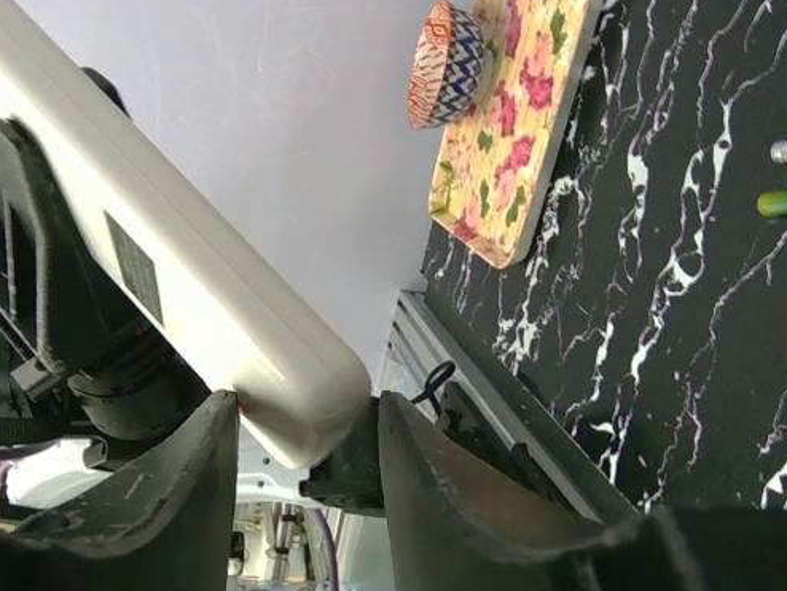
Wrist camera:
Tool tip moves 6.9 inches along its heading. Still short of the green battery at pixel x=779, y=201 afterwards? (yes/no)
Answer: No.
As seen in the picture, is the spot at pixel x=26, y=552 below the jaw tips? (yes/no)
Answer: Yes.
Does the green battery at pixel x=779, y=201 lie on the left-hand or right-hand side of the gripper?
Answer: Right, as far as I can tell.
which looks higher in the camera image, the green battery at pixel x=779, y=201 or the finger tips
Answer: In the camera image, the green battery at pixel x=779, y=201 appears higher than the finger tips.
